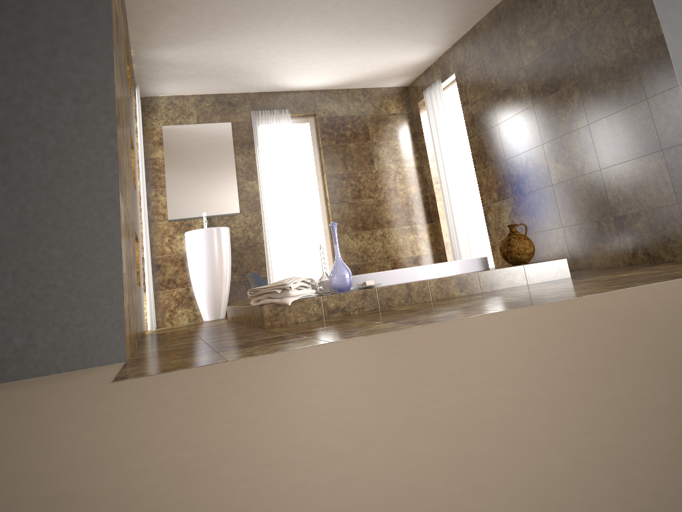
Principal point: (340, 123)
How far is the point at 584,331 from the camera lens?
51.7 inches

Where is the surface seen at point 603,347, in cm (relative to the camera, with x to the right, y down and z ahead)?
(49, 42, 107)

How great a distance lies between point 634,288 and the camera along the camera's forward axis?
7.34 feet

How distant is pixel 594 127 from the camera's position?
4.38 m

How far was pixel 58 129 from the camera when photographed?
8.28 ft

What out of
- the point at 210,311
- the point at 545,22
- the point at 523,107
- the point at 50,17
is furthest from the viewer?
the point at 210,311

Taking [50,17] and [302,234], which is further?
[302,234]

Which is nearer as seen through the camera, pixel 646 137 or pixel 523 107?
pixel 646 137

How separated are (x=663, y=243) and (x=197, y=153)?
15.2 feet

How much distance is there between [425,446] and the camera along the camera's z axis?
0.63 metres

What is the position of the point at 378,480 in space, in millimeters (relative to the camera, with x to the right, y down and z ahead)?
(36, 340, 548)

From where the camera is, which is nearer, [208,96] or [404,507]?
[404,507]

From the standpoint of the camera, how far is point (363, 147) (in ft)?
23.2

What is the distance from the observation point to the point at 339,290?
3.32m

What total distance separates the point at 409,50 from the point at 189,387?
528 centimetres

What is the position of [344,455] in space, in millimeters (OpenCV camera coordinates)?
(4, 371, 644)

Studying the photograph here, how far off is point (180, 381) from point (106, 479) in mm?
835

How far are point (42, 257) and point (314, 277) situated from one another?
695cm

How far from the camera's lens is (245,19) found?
5041 millimetres

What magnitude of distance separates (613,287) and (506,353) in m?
1.53

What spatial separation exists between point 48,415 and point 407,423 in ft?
3.01

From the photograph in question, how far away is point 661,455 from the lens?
19.9 inches

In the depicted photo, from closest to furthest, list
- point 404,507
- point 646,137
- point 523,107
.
point 404,507
point 646,137
point 523,107
